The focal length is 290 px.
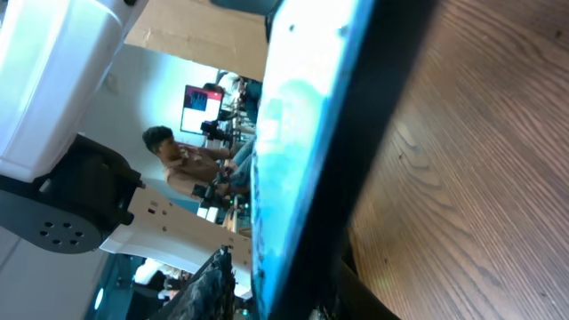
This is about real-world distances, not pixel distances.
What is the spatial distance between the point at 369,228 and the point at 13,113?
0.43 metres

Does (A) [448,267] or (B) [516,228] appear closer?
(B) [516,228]

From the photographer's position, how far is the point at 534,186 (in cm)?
23.8

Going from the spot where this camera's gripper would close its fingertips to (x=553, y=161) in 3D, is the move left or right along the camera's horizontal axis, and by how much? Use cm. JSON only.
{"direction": "right", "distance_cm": 21.8}

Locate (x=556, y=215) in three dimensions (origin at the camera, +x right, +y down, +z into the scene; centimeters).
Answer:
(21.2, 4.4, 22.0)

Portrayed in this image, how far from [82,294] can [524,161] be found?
4.33 metres

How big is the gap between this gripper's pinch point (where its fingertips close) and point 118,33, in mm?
170

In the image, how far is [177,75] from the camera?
349.7cm

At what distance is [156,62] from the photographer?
3.43 metres

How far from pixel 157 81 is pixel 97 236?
3649mm

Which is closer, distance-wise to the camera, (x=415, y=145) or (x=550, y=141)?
(x=550, y=141)

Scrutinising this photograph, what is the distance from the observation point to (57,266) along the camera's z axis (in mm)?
3324

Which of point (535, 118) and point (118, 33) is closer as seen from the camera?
point (118, 33)

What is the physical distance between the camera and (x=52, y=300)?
315.1 centimetres

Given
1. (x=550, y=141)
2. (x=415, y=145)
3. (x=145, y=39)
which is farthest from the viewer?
(x=145, y=39)

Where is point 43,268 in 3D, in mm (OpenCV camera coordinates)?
(-2687, 1234, 3215)

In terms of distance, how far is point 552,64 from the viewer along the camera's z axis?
24.3cm

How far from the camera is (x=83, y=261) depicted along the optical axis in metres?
3.51

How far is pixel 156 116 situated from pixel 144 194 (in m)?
3.64

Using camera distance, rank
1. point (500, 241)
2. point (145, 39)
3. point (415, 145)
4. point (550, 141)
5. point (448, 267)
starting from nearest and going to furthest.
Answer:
point (550, 141)
point (500, 241)
point (448, 267)
point (415, 145)
point (145, 39)

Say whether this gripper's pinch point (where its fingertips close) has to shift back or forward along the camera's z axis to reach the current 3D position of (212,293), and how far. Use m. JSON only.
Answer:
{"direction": "back", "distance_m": 0.029}

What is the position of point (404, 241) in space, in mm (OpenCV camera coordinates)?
(157, 106, 366)

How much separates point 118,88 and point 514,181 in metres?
3.98

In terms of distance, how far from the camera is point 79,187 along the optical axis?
25.2cm

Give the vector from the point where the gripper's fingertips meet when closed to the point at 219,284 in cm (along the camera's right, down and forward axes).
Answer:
(-1.5, -0.4, -2.4)

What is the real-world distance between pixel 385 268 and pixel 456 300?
11.2 centimetres

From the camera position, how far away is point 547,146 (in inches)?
9.24
